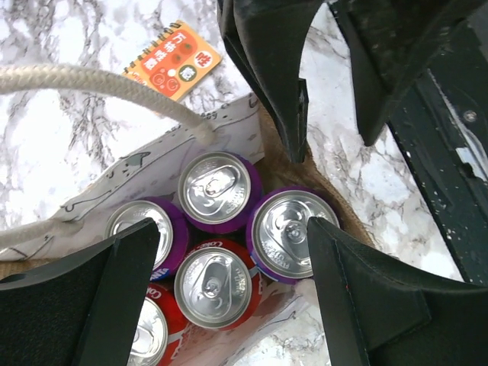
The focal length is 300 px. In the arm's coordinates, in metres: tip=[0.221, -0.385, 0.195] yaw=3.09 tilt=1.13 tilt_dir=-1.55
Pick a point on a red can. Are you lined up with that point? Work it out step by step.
Red can: at (219, 284)
Going straight down, the gripper lands at: (247, 233)
Gap right in the image ~ -0.021 m
Gap up in the image ~ -0.033 m
Image right, in the arm's axes = (cos(yaw), sin(yaw)) = (cos(3.09), sin(3.09)) = (-0.999, 0.052)
Image up, in the arm's axes = (-sin(yaw), cos(yaw)) = (-0.052, -0.999)
Move = gap right * image right + gap up * image up = -0.021 * (-0.999, 0.052) + (-0.033) * (-0.052, -0.999) = (0.023, 0.032) m
New position = tip + move = (0.221, -0.385) + (0.023, 0.032) = (0.244, -0.353) m
Distance to move = sqrt(0.023**2 + 0.032**2) = 0.039 m
Lined up (within 0.02 m)? 0.039 >= 0.02, so no
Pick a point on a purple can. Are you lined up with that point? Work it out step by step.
Purple can: at (219, 186)
Going straight down, the gripper lands at: (247, 233)
Gap right in the image ~ -0.022 m
Gap up in the image ~ 0.035 m
Image right, in the arm's axes = (cos(yaw), sin(yaw)) = (cos(3.09), sin(3.09)) = (-0.999, 0.052)
Image up, in the arm's axes = (-sin(yaw), cos(yaw)) = (-0.052, -0.999)
Move = gap right * image right + gap up * image up = -0.022 * (-0.999, 0.052) + 0.035 * (-0.052, -0.999) = (0.020, -0.036) m
New position = tip + move = (0.221, -0.385) + (0.020, -0.036) = (0.241, -0.421) m
Distance to move = sqrt(0.020**2 + (-0.036)**2) = 0.041 m
Lined up (within 0.02 m)? 0.041 >= 0.02, so no
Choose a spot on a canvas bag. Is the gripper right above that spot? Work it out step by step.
Canvas bag: at (245, 127)
Going straight down, the gripper lands at: (247, 233)
Gap right in the image ~ -0.003 m
Gap up in the image ~ 0.080 m
Image right, in the arm's axes = (cos(yaw), sin(yaw)) = (cos(3.09), sin(3.09)) = (-0.999, 0.052)
Image up, in the arm's axes = (-sin(yaw), cos(yaw)) = (-0.052, -0.999)
Move = gap right * image right + gap up * image up = -0.003 * (-0.999, 0.052) + 0.080 * (-0.052, -0.999) = (-0.001, -0.080) m
New position = tip + move = (0.221, -0.385) + (-0.001, -0.080) = (0.220, -0.465) m
Distance to move = sqrt((-0.001)**2 + (-0.080)**2) = 0.080 m
Lined up (within 0.02 m)? 0.080 >= 0.02, so no
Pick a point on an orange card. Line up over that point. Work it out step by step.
Orange card: at (177, 61)
Going straight down, the gripper lands at: (247, 233)
Gap right in the image ~ -0.100 m
Gap up in the image ~ 0.219 m
Image right, in the arm's axes = (cos(yaw), sin(yaw)) = (cos(3.09), sin(3.09)) = (-0.999, 0.052)
Image up, in the arm's axes = (-sin(yaw), cos(yaw)) = (-0.052, -0.999)
Move = gap right * image right + gap up * image up = -0.100 * (-0.999, 0.052) + 0.219 * (-0.052, -0.999) = (0.089, -0.224) m
New position = tip + move = (0.221, -0.385) + (0.089, -0.224) = (0.310, -0.609) m
Distance to move = sqrt(0.089**2 + (-0.224)**2) = 0.241 m
Lined up before the move (within 0.02 m)? 0.241 >= 0.02, so no
